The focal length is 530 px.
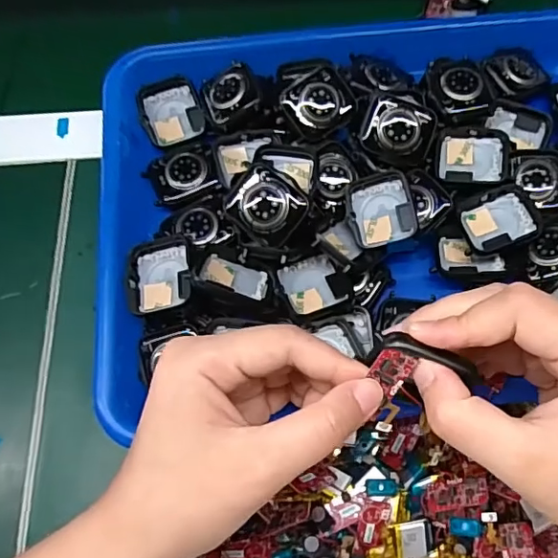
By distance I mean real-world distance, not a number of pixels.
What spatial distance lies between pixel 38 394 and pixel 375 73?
10.80 inches

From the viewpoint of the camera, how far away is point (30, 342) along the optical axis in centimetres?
33.0

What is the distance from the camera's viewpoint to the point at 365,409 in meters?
0.197

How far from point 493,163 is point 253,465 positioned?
0.739 ft

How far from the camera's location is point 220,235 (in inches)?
12.42

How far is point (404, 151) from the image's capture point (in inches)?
11.97

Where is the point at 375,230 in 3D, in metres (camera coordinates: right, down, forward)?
(0.056, -0.027, 0.298)

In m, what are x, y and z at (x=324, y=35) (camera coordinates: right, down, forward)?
(0.034, -0.165, 0.373)

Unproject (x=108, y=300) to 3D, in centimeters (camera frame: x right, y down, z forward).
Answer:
(-8.5, 1.2, 29.1)

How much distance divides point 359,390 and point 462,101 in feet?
0.645

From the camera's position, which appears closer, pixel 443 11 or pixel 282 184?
pixel 282 184

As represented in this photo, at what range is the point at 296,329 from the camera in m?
0.207

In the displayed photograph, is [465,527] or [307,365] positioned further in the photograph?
[465,527]

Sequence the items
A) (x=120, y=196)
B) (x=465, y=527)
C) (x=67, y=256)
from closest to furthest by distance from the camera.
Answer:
(x=465, y=527) → (x=120, y=196) → (x=67, y=256)

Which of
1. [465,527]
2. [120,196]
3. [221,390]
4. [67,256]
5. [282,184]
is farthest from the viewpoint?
[67,256]

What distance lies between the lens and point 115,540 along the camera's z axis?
0.634 ft

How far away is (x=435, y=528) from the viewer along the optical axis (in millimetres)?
246

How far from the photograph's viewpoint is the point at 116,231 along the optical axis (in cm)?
30.7

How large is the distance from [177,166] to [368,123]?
0.377 ft

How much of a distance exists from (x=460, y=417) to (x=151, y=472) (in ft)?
0.366

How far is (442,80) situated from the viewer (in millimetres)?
310

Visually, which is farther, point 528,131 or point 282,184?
point 528,131

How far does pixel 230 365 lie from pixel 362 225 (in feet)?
0.455
